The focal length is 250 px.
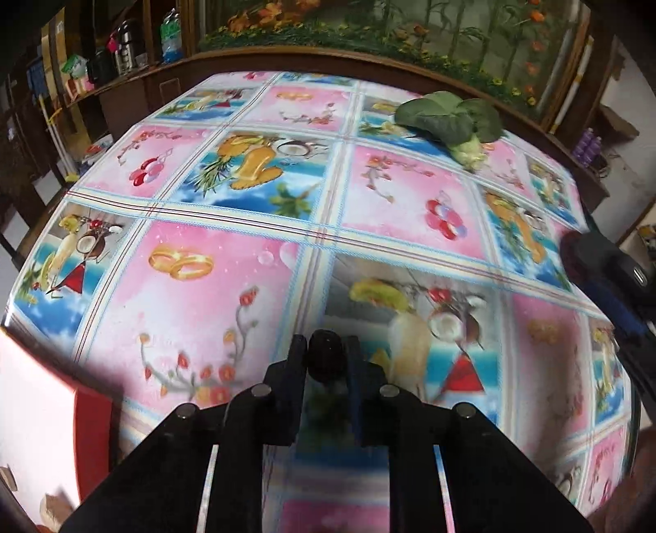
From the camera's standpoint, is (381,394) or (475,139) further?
(475,139)

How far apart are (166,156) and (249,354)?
229mm

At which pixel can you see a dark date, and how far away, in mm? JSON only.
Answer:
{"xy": [327, 356], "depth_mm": 114}

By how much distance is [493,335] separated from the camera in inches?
5.66

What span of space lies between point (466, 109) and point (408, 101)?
0.075 m

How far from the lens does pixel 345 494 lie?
0.091 meters

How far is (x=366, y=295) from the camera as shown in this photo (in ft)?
0.495

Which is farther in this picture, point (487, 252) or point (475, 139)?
point (475, 139)

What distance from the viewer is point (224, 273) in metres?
0.148

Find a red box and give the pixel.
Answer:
[45, 431]

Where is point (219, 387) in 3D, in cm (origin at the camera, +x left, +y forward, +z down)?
(5.5, 11.4, 5.7)

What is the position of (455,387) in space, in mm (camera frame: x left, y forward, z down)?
(-77, 125, 65)

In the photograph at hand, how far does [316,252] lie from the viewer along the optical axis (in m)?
0.163

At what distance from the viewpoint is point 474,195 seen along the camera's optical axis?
0.225 metres

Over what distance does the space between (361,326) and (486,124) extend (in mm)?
306

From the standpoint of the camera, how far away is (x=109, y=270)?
0.137 meters

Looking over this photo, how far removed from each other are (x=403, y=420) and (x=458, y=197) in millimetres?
226

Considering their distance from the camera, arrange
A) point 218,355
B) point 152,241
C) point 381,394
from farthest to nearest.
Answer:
point 152,241 → point 218,355 → point 381,394

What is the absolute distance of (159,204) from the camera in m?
0.173
